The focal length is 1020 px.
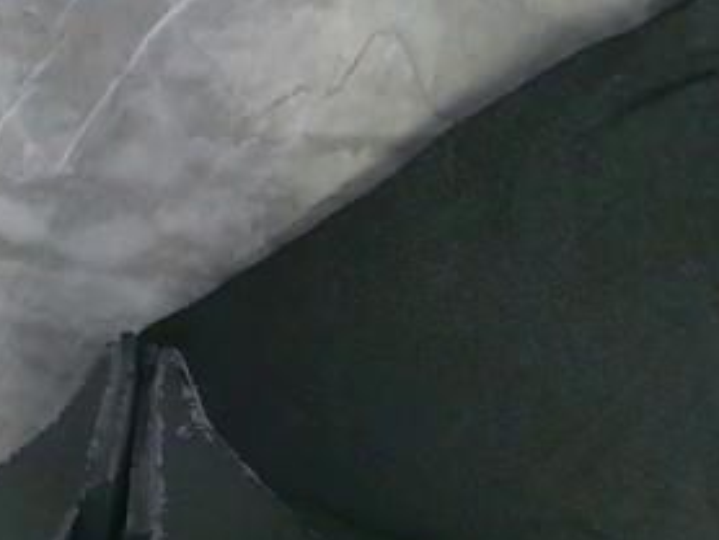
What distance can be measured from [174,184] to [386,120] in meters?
0.033

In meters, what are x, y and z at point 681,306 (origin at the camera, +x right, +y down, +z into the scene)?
(0.051, 0.006, 0.175)

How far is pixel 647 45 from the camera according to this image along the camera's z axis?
158 mm

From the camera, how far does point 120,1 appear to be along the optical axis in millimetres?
132

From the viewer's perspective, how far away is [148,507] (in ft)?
0.280

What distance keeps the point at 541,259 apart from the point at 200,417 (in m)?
0.072

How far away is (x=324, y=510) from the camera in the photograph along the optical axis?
170mm

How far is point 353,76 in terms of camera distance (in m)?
0.147

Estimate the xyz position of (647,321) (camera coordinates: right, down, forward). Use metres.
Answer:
(0.046, 0.008, 0.174)

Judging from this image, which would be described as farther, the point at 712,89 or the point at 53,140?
the point at 712,89

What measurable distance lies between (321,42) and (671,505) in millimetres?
103

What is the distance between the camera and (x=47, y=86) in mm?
132

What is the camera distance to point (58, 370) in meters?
0.147

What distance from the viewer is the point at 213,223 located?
14.7 cm

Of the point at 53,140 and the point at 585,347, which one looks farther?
the point at 585,347

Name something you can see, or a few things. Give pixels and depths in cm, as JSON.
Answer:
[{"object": "black fabric", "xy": [655, 293], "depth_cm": 17.3}]
